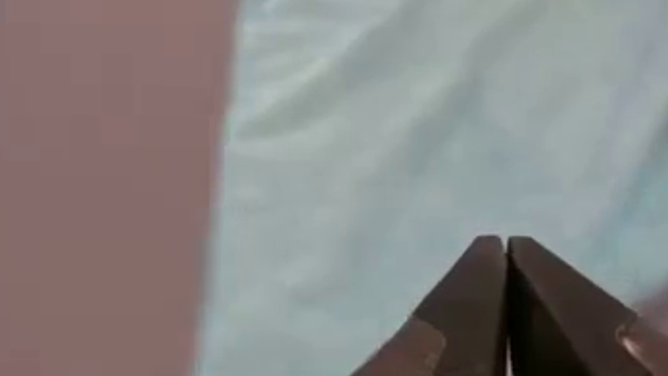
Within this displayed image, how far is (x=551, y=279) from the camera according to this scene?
83mm

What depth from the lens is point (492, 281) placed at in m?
0.084

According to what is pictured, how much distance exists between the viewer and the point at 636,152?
26.5 cm

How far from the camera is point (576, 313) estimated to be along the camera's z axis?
0.072m

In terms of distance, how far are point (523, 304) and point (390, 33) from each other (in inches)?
10.88

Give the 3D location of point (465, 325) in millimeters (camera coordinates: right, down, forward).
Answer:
(15, 16, 71)

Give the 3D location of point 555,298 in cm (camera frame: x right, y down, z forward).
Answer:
(2.8, 1.4, 7.6)

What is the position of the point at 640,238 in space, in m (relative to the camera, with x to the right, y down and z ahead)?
(0.130, 0.022, 0.247)

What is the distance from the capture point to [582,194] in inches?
10.41

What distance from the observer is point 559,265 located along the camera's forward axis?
0.088 meters

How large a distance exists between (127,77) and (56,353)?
0.157 m

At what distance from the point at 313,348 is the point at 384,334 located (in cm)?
3.1

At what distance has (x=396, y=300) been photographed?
0.277m

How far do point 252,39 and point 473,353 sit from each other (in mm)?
323

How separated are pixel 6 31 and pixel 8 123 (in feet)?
0.253

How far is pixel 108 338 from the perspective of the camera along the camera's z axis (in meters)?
0.308

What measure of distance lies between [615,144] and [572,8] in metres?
0.090

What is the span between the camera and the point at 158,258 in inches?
12.63
